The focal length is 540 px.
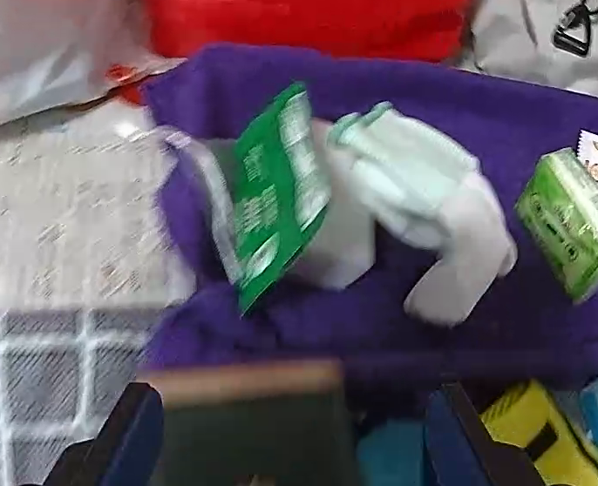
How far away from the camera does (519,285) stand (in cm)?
28.7

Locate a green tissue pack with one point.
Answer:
(579, 224)

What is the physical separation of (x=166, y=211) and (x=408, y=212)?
0.113 m

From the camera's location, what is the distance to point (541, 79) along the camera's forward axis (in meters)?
0.365

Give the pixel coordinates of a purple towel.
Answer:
[478,340]

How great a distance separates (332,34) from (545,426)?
28.0 centimetres

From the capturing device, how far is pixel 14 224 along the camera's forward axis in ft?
0.896

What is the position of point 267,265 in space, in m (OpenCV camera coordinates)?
(-0.012, 0.009, 0.210)

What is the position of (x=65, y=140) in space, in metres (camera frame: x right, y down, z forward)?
(-0.147, -0.065, 0.311)

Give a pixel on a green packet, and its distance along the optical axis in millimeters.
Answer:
[277,196], 231 millimeters

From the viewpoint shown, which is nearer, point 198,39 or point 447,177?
point 447,177

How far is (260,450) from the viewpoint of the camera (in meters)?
0.166

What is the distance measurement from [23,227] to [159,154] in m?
0.093

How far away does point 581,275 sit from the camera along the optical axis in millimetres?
268

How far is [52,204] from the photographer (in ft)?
0.934

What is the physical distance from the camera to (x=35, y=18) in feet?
0.817

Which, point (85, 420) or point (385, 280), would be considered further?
point (385, 280)

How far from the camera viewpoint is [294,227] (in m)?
0.211

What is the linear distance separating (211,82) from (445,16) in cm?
17.2
